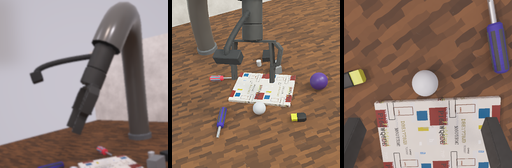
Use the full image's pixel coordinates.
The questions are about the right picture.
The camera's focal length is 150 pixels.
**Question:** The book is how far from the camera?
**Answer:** Depth: 26.1 cm.

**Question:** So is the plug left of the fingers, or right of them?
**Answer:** Confirmed: left.

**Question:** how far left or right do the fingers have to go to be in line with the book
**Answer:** Estimate: 1.2 cm to the right.

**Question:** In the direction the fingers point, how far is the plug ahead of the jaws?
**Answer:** I'd say 10.5 cm.

